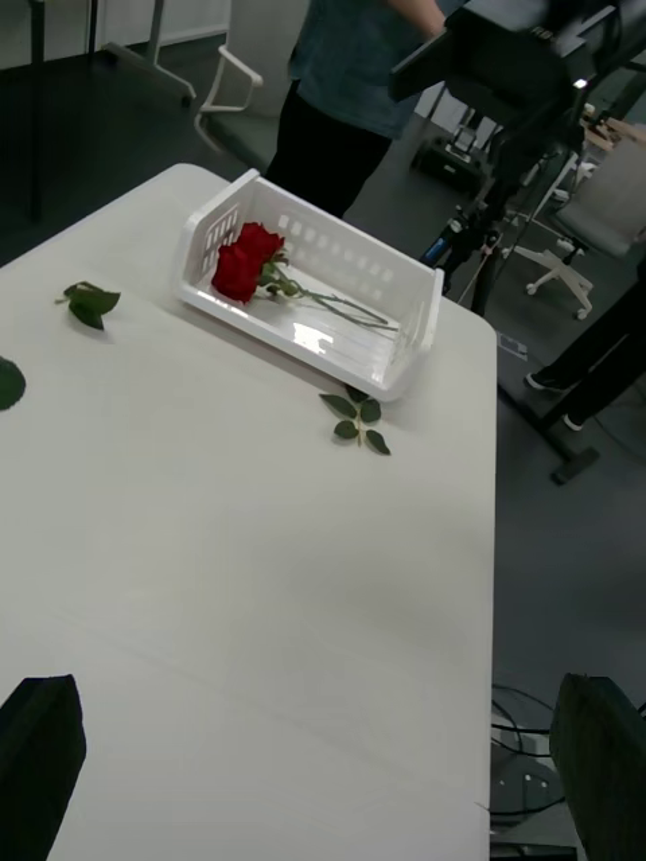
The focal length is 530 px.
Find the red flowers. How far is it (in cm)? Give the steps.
Pixel: (245, 264)
Edge pixels: (221, 248), (262, 272)
Span in pixels = sqrt((262 - 221)^2 + (272 - 248)^2) = 48 px
Physical span: about 6.6 cm
Distance = focal length * physical span / span in pixels = 530 * 6.6 / 48 = 72.9 cm
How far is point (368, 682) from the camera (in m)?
0.50
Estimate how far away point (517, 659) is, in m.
1.51
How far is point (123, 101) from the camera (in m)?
2.80
